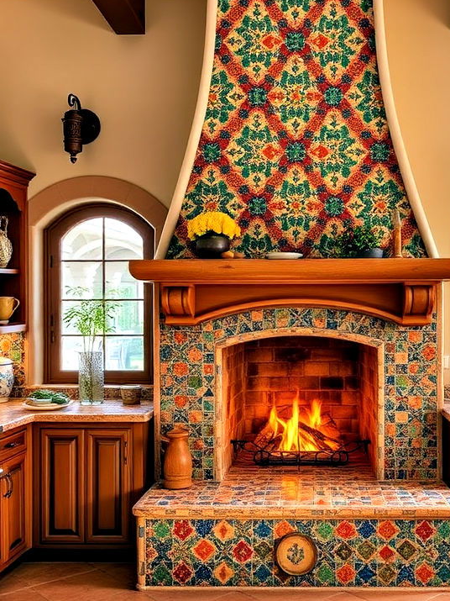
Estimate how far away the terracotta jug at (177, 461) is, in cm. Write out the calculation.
Endpoints: (177, 427), (177, 489)
True span ≈ 36.3 cm
Span in the image = 489 − 427 = 62 px
Focal length ≈ 710 px
Depth = focal length × true span / span in the image = 710 × 36.3 / 62 = 415.7 cm
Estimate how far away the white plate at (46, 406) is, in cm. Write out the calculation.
Endpoints: (22, 406), (67, 407)
True span ≈ 27.2 cm
Span in the image = √((67 − 22)² + (407 − 406)²) = 45 px
Depth = focal length × true span / span in the image = 710 × 27.2 / 45 = 429.2 cm
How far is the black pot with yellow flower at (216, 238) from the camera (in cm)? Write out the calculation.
Endpoints: (186, 234), (240, 234)
True span ≈ 31.0 cm
Span in the image = 240 − 186 = 54 px
Depth = focal length × true span / span in the image = 710 × 31.0 / 54 = 407.6 cm
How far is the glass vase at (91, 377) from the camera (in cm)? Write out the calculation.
Endpoints: (91, 350), (91, 404)
True span ≈ 34.4 cm
Span in the image = 404 − 350 = 54 px
Depth = focal length × true span / span in the image = 710 × 34.4 / 54 = 452.3 cm
